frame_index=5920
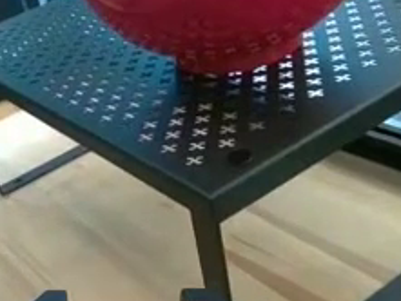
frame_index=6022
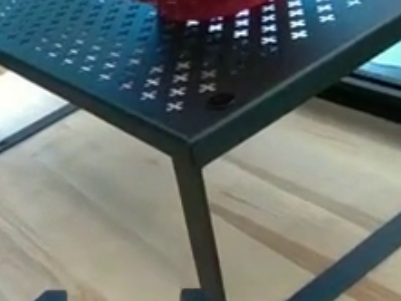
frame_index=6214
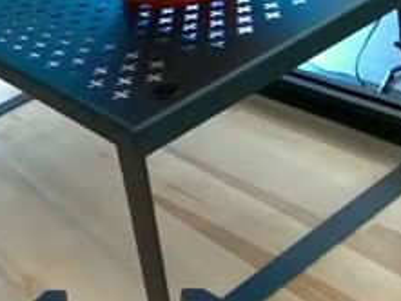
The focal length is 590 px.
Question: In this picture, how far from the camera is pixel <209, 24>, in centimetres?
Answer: Approx. 26.3cm.

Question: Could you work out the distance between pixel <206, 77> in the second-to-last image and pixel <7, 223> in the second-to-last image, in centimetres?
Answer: Approx. 23.5cm.

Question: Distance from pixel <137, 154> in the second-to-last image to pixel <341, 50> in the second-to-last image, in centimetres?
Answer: Approx. 24.5cm.

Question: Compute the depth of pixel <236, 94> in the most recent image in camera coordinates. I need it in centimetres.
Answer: Approx. 22.7cm.

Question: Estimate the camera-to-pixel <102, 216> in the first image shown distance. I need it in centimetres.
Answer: Approx. 44.8cm.

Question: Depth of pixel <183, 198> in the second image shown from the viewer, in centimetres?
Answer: Approx. 22.7cm.

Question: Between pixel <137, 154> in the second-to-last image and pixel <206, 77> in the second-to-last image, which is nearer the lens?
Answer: Pixel <206, 77> in the second-to-last image.

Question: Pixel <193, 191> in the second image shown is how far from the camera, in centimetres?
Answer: Approx. 22.0cm.

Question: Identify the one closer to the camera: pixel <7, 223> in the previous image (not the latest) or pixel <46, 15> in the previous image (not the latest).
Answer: Pixel <46, 15> in the previous image (not the latest).

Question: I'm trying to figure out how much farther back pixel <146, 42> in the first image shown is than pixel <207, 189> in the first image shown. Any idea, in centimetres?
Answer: Approx. 5.7cm.

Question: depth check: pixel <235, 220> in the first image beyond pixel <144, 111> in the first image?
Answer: Yes.

